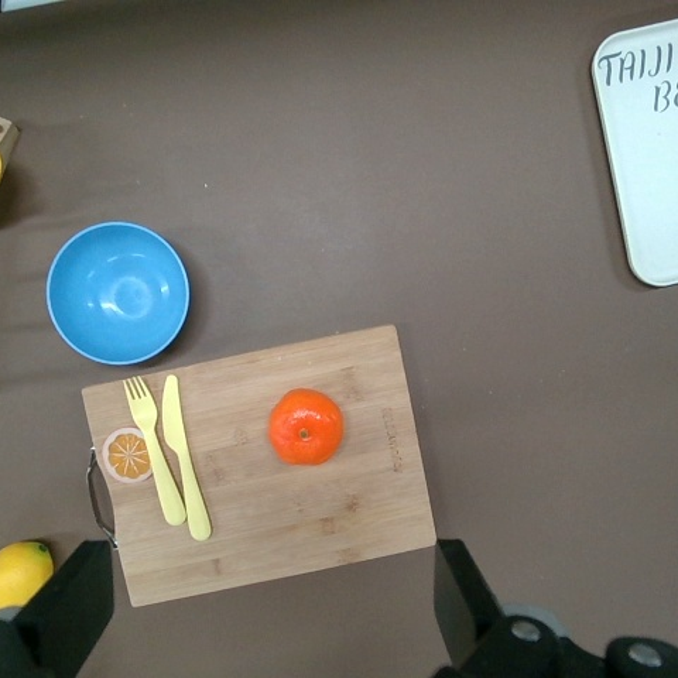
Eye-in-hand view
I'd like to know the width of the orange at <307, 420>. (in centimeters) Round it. roughly 7 centimeters
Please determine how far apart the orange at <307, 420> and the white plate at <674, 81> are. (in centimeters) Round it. Around 52 centimeters.
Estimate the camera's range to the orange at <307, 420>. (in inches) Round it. Maybe 20 inches.
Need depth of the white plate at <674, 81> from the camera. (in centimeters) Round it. 57 centimeters.
